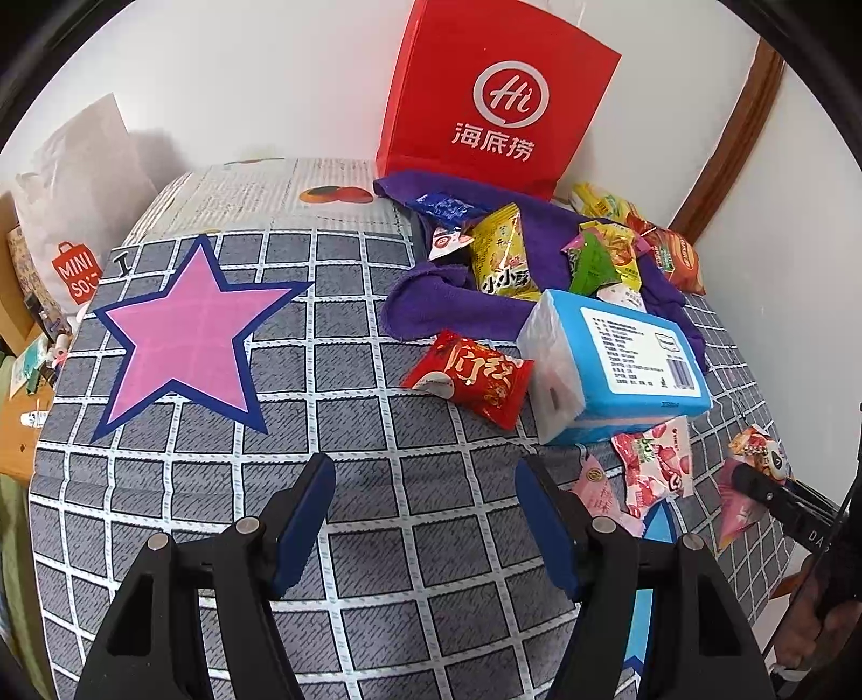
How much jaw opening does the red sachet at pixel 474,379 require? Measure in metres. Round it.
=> Approximately 0.04 metres
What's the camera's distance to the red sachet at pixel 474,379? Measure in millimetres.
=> Approximately 191 millimetres
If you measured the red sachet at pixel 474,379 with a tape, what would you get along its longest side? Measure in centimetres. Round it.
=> Approximately 7 centimetres
